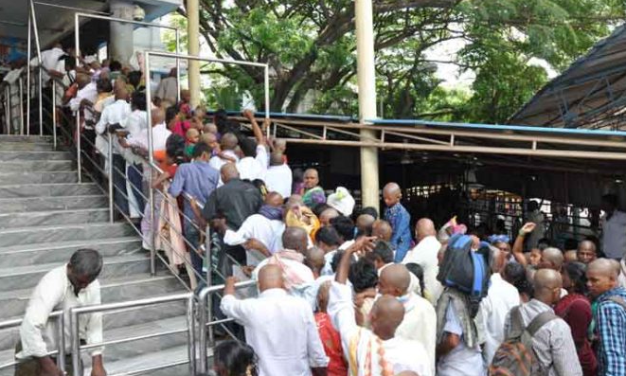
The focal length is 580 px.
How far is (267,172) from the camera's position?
6.74 meters

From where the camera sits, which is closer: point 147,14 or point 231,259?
point 231,259

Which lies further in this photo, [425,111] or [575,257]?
[425,111]

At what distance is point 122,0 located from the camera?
10.2 m

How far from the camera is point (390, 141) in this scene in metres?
8.97

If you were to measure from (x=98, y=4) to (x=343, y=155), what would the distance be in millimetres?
5212

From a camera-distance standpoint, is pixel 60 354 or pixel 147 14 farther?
pixel 147 14

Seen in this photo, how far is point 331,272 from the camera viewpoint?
13.9ft

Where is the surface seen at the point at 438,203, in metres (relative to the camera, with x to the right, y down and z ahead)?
(2.92, 0.35, 13.69)

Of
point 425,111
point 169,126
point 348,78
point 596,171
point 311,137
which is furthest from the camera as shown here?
point 425,111

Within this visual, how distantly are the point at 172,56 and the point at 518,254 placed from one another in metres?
4.04

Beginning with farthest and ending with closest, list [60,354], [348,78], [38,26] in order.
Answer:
[348,78] → [38,26] → [60,354]

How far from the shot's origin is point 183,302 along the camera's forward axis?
5.54 meters

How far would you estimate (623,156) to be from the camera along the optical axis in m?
6.41

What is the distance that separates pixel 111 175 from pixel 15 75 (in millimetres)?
4320

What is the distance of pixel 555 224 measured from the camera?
10.6m

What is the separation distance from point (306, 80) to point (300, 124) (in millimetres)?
4581

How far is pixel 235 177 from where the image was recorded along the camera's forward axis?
5.20 metres

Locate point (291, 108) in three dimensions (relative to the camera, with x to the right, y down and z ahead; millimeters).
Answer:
(-510, -1861, 13657)

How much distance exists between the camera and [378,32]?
1373cm

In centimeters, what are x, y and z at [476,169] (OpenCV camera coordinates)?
(324, -37, 1157)

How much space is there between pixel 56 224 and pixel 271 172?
94.0 inches

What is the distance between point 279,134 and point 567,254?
5.86 metres
